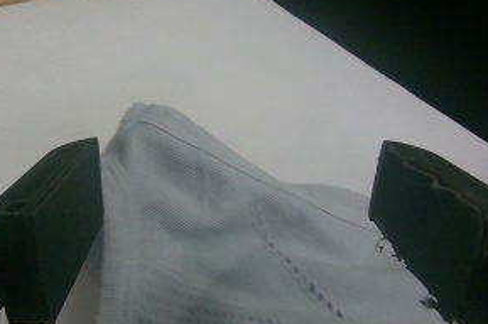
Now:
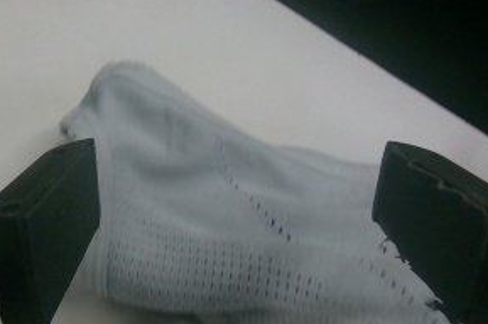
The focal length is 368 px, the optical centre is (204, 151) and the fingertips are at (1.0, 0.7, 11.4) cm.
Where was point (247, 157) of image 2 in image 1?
[283, 212]
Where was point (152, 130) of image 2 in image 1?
[183, 185]
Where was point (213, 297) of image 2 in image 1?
out of view
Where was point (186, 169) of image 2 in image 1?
[219, 228]
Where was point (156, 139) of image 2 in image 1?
[186, 195]
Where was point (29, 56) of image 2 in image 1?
[51, 86]
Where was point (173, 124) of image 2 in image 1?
[205, 178]
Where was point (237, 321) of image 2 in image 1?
out of view
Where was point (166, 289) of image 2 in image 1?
out of view
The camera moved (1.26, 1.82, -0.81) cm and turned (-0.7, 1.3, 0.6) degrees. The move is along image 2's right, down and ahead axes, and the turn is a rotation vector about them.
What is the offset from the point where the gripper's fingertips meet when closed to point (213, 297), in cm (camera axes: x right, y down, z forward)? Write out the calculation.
Same point in image 1: out of view, so can't triangulate
Depth by eye ≈ 15.1 cm
Right of the camera = (x - centre x) · depth / focal length = (213 - 204) · 15.1 / 368 = 0.4 cm
Down from the camera = (y - centre y) · depth / focal length = (297 - 151) · 15.1 / 368 = 6.0 cm
Offset = (right, down, depth) - fingertips = (0.4, 6.0, 15.1) - (1.0, 0.7, 11.4) = (-0.6, 5.3, 3.7) cm
Would the fingertips close on that exact spot? no
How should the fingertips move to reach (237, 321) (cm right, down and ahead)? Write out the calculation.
Same point in image 1: out of view, so can't triangulate
Depth by eye ≈ 16.2 cm
Right of the camera = (x - centre x) · depth / focal length = (237 - 204) · 16.2 / 368 = 1.5 cm
Down from the camera = (y - centre y) · depth / focal length = (321 - 151) · 16.2 / 368 = 7.5 cm
Offset = (right, down, depth) - fingertips = (1.5, 7.5, 16.2) - (1.0, 0.7, 11.4) = (0.5, 6.8, 4.8) cm
Would the fingertips close on that exact spot? no
